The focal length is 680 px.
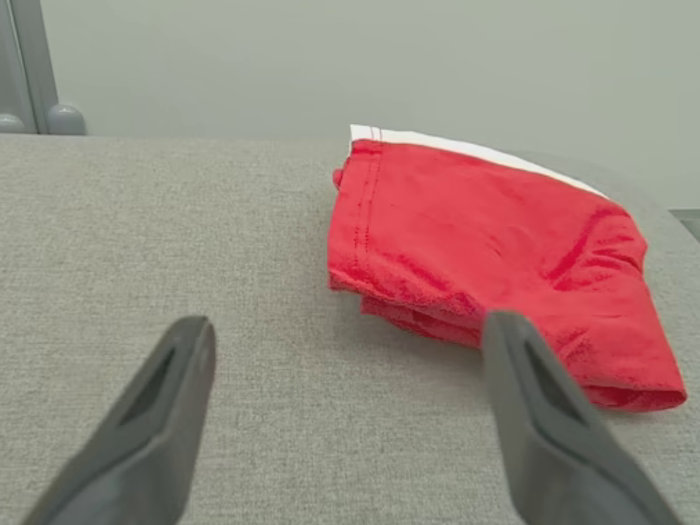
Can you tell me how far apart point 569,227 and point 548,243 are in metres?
0.017

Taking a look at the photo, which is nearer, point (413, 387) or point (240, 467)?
point (240, 467)

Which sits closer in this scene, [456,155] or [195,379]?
[195,379]

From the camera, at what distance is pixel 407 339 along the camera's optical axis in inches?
12.17

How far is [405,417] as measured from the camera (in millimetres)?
275

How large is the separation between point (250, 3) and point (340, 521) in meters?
0.606

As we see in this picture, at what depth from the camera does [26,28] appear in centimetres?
68.7

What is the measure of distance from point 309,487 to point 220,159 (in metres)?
0.253

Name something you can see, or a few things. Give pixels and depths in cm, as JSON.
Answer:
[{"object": "folded red garment", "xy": [504, 256], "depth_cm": 32.0}]

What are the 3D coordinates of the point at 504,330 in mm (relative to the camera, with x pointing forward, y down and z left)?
(99, 10, -22)

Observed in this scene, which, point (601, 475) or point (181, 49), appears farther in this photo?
point (181, 49)

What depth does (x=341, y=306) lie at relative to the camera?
0.324 metres

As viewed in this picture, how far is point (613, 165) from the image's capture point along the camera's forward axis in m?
0.919

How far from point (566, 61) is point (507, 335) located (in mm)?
792

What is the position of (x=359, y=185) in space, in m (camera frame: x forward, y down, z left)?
(0.336, -0.037, -0.004)

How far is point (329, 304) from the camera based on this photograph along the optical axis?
12.72 inches

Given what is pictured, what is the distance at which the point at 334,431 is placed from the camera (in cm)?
26.5

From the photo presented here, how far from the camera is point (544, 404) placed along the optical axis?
86 millimetres
